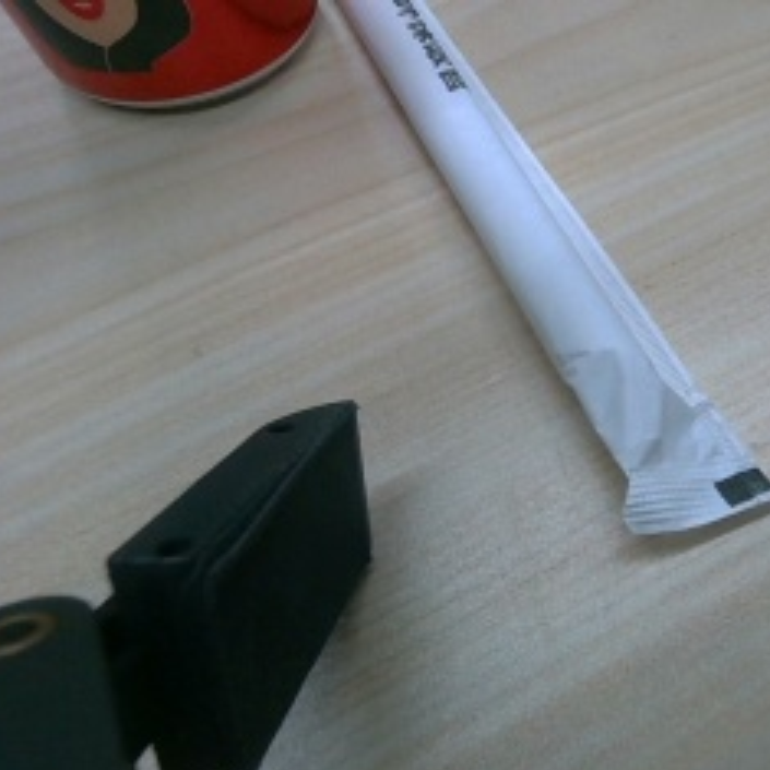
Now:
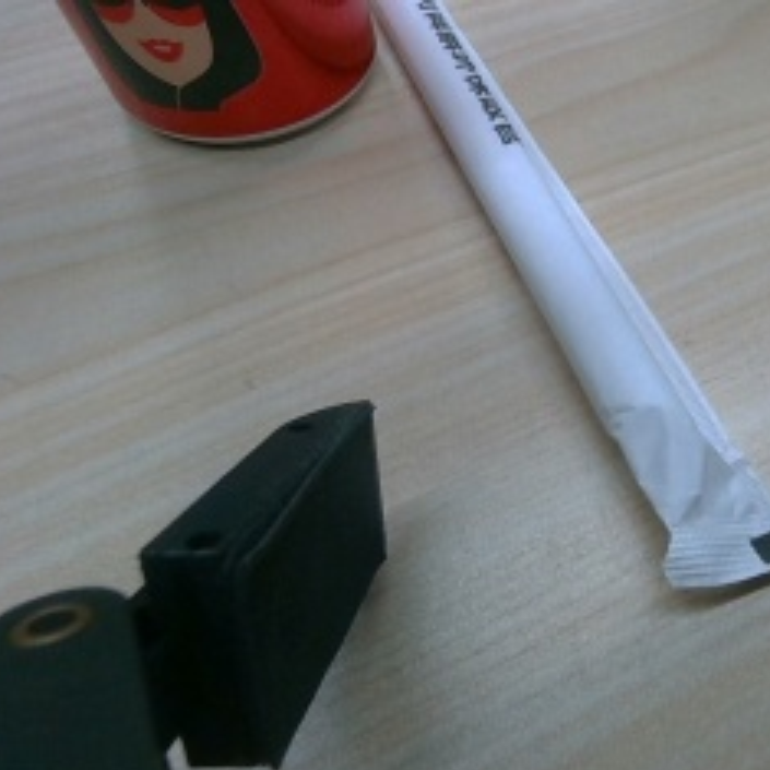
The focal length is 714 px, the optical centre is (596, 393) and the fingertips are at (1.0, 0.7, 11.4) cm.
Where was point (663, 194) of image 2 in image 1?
[621, 137]
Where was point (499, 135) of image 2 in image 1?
[445, 83]
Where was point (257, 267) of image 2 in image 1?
[201, 232]
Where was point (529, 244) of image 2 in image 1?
[479, 193]
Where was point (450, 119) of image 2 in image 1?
[395, 69]
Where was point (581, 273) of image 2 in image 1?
[533, 220]
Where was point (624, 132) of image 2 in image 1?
[579, 75]
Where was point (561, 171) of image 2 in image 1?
[515, 118]
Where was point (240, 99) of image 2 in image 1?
[172, 58]
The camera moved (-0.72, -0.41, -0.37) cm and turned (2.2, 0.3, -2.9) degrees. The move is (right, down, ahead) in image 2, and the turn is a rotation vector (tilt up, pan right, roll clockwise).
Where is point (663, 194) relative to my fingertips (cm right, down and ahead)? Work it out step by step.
Same point in image 1: (621, 137)
Lens distortion: small
Corrected for the turn = (621, 137) rotated by (-2.2, -0.3, 2.9) degrees = (629, 169)
Shift in x = 629 − 663 = -34 px
Pixels from centre = 629 − 596 = 33 px
Depth = (focal length × move right − pixels from centre × move ahead) ÷ shift = (714 × (-0.72) − 33 × (-0.37)) ÷ (-34) = (-514.08 − (-12.21)) ÷ (-34) = -501.87 ÷ (-34) = 14.8 cm
Right of the camera = (x − centre x) × depth ÷ focal length = (663 − 596) × 14.8 ÷ 714 = 1.4 cm
Down from the camera = (y − centre y) × depth ÷ focal length = (194 − 393) × 14.8 ÷ 714 = -4.1 cm
From the fingertips = (right, down, depth) − fingertips = (1.4, -4.1, 14.8) − (1.0, 0.7, 11.4) = (0.4, -4.8, 3.4) cm
Would closing now pinch that exact spot? no
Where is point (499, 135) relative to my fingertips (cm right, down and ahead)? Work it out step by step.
Same point in image 1: (445, 83)
Lens distortion: small
Corrected for the turn = (445, 83) rotated by (-2.2, -0.3, 2.9) degrees = (458, 108)
Shift in x = 458 − 499 = -41 px
Pixels from centre = 458 − 596 = -138 px
Depth = (focal length × move right − pixels from centre × move ahead) ÷ shift = (714 × (-0.72) − (-138) × (-0.37)) ÷ (-41) = (-514.08 − 51.06) ÷ (-41) = -565.14 ÷ (-41) = 13.8 cm
Right of the camera = (x − centre x) × depth ÷ focal length = (499 − 596) × 13.8 ÷ 714 = -1.9 cm
Down from the camera = (y − centre y) × depth ÷ focal length = (135 − 393) × 13.8 ÷ 714 = -5.0 cm
From the fingertips = (right, down, depth) − fingertips = (-1.9, -5.0, 13.8) − (1.0, 0.7, 11.4) = (-2.9, -5.7, 2.4) cm
Would closing now pinch that exact spot? no
